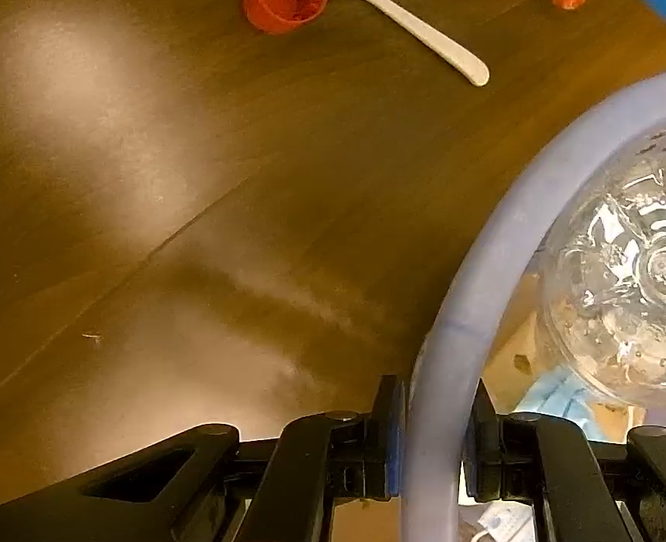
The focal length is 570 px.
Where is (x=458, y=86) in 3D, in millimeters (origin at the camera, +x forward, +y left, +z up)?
(307, -69, 104)

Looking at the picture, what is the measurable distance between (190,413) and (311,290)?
0.278 ft

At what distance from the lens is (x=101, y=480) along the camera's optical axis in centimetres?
7.5

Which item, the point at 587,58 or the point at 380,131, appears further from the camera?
the point at 587,58

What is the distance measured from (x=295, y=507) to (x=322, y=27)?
0.826 feet

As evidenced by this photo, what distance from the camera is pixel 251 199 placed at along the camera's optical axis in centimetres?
26.7

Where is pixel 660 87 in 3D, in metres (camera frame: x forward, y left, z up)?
(0.113, -0.075, 0.043)

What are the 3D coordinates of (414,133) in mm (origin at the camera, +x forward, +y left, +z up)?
(299, -43, 73)

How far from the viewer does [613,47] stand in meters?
0.360

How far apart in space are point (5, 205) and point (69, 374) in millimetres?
78

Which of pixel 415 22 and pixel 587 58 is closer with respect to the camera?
pixel 415 22

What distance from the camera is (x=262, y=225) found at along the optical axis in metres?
0.270

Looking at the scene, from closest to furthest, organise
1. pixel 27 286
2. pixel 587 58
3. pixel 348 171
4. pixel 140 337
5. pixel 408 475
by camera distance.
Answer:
pixel 408 475 → pixel 27 286 → pixel 140 337 → pixel 348 171 → pixel 587 58

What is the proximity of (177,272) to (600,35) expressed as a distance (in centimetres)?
32.4

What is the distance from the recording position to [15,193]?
0.726ft

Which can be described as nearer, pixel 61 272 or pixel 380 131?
pixel 61 272

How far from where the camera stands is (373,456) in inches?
3.69

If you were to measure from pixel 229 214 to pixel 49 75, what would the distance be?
0.107 m

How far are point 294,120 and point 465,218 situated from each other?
11.3 cm

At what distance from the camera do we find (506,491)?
0.089 m

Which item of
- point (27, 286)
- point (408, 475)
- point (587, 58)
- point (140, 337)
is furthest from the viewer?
point (587, 58)

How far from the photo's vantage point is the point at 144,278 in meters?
0.250

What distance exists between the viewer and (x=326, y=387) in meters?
0.293
